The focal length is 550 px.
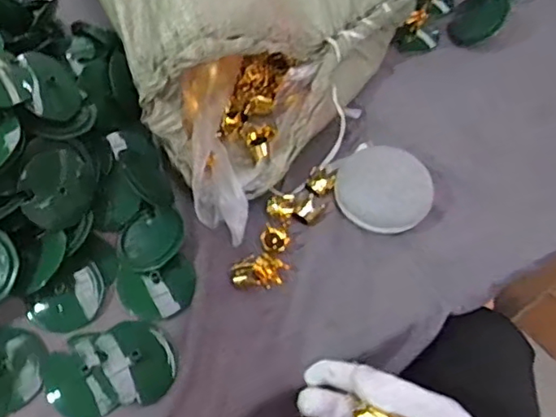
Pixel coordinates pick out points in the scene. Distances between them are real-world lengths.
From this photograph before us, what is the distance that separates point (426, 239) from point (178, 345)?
0.274m

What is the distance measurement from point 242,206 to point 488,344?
28.4 centimetres

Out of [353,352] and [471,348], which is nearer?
[353,352]

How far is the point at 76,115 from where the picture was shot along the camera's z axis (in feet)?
1.791

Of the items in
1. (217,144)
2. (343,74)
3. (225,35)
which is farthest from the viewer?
(343,74)

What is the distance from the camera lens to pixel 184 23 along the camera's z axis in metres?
0.509

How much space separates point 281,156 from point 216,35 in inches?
5.71

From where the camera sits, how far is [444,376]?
581 mm

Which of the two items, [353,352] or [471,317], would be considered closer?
[353,352]

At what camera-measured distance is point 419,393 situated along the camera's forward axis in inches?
17.05

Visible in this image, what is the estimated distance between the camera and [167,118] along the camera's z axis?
0.553m

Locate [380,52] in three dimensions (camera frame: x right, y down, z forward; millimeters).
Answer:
(123, -195, 711)

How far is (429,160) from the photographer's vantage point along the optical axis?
0.658 m

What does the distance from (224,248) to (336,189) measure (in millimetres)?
137

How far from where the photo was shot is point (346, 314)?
0.544 metres

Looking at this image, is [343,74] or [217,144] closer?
[217,144]

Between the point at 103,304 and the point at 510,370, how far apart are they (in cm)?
40.7

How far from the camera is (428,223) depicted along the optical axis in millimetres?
607

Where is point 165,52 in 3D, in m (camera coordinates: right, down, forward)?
(-0.110, -0.152, 0.521)

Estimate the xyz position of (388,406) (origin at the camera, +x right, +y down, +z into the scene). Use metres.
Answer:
(0.079, 0.146, 0.430)

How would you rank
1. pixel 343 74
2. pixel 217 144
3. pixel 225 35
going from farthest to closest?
pixel 343 74, pixel 217 144, pixel 225 35

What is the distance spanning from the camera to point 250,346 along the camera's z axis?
518 millimetres

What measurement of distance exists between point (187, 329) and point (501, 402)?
31.3 cm
